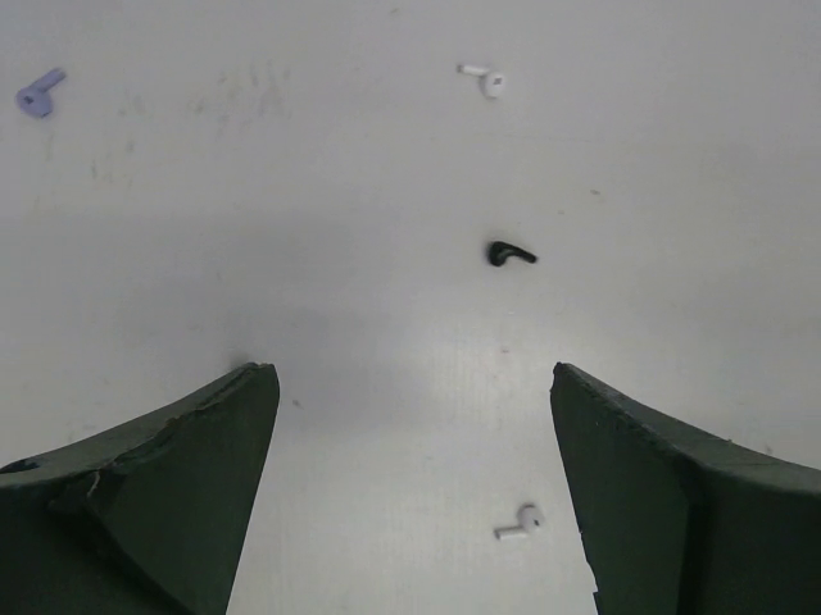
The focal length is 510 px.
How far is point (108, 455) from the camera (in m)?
0.079
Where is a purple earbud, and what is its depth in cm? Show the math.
Position in the image: (39, 92)
Edge pixels: (36, 81), (52, 107)
Apparent size = √((52 - 36)² + (107 - 81)²) = 31 px
Actual size ≈ 1.7 cm
Depth = focal length · actual size / apparent size = 510 · 1.7 / 31 = 28.0 cm
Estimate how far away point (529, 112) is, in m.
0.329
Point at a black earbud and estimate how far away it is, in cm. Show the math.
Position in the image: (509, 254)
Edge pixels: (486, 254), (533, 254)
Apparent size = 533 - 486 = 47 px
Actual size ≈ 3.0 cm
Depth = focal length · actual size / apparent size = 510 · 3.0 / 47 = 32.6 cm
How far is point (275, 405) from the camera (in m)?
0.148
